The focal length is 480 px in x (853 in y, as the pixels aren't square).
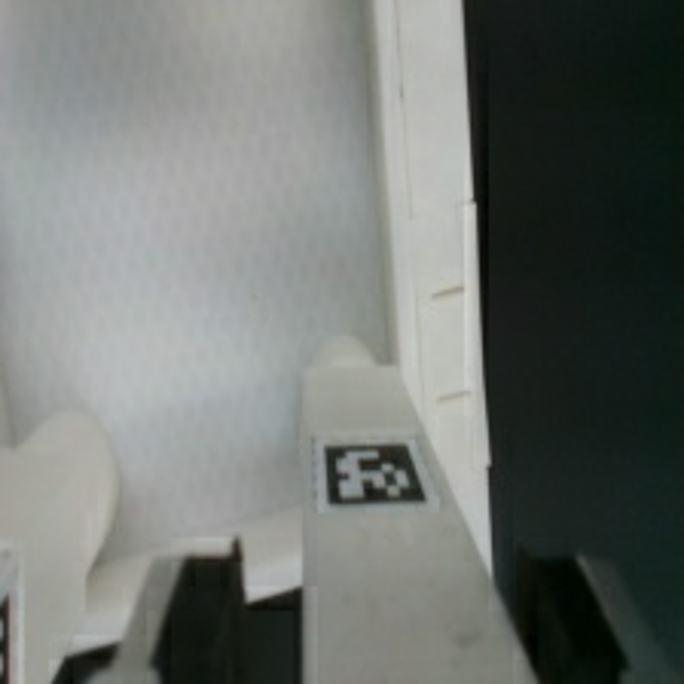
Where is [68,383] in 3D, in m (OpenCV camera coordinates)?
(-0.102, 0.010, 0.178)

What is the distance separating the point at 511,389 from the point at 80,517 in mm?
157

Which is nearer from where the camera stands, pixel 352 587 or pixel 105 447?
pixel 352 587

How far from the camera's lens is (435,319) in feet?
0.525

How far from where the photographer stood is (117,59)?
16.8 cm

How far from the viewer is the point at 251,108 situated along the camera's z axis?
0.174 meters

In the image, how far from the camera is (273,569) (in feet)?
0.536

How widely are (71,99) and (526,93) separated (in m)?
0.164

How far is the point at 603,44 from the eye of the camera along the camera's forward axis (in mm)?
183

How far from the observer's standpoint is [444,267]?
158mm

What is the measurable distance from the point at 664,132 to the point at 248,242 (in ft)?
0.532

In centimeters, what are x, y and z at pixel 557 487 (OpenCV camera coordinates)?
(8.7, 3.5, 19.9)

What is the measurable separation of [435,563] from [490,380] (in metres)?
0.116

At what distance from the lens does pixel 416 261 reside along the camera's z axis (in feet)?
0.517

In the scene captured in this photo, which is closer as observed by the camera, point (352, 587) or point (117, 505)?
point (352, 587)

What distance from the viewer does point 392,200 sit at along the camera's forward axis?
0.509ft

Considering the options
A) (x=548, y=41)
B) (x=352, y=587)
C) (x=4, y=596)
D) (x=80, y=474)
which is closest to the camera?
(x=352, y=587)

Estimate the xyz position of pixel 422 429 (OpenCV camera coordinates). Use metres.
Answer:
(0.019, 0.013, 0.122)

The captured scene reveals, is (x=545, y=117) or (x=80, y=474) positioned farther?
(x=545, y=117)

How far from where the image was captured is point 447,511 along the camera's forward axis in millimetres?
91

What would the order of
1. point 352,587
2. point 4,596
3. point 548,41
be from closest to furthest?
point 352,587
point 4,596
point 548,41

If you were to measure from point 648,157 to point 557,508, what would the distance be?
0.086 metres

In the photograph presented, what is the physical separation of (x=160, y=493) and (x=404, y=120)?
0.391 ft
